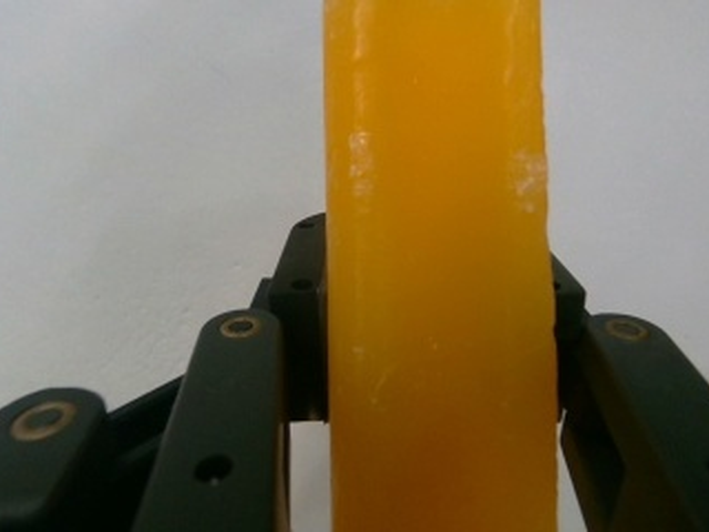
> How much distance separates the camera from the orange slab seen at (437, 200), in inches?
About 3in
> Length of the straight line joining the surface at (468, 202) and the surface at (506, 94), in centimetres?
About 2cm
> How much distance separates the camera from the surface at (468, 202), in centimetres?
About 7cm
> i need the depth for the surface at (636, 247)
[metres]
About 0.17m
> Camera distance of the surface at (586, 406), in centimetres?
About 7cm
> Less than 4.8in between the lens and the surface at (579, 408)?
Yes
